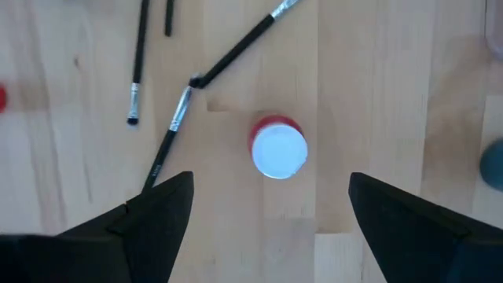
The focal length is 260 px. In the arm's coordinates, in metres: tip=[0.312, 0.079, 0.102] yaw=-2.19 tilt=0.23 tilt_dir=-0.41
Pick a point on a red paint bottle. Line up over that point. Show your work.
Red paint bottle: at (277, 148)
Going straight down, the gripper lands at: (273, 172)
Offset right in the picture: about 0.001 m
Offset up in the picture: about 0.012 m
Picture right, in the arm's axes = (cos(yaw), sin(yaw)) = (cos(-2.19), sin(-2.19)) = (-0.580, -0.814)
Picture up, in the arm's axes = (-sin(yaw), cos(yaw)) = (0.814, -0.580)
Move = offset right * picture right + offset up * picture up = 0.001 * (-0.580, -0.814) + 0.012 * (0.814, -0.580) = (0.009, -0.008) m
New position = tip + move = (0.312, 0.079) + (0.009, -0.008) = (0.321, 0.071) m
Length of the move = sqrt(0.009^2 + (-0.008)^2) = 0.012 m
Lined up to begin with (within 0.02 m)? 0.012 < 0.02, so yes
